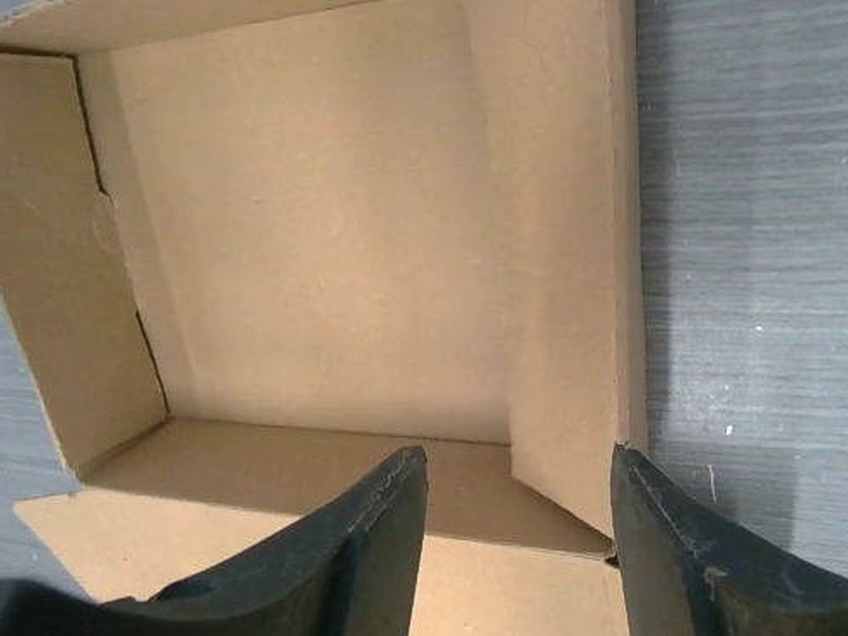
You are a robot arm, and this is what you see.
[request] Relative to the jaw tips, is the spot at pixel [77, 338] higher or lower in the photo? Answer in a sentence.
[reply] The spot at pixel [77, 338] is higher in the photo.
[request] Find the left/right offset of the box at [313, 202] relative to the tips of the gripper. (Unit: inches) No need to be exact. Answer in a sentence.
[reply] Lining my fingers up with the box at [313, 202] takes a sideways move of 3 in to the left.
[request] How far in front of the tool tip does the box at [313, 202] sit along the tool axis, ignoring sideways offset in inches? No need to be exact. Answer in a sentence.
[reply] The forward offset of the box at [313, 202] from the gripper's fingertips along the tool axis is 6 in.
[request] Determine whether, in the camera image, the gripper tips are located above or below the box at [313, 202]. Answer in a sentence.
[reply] In the camera image, the gripper tips are below the box at [313, 202].
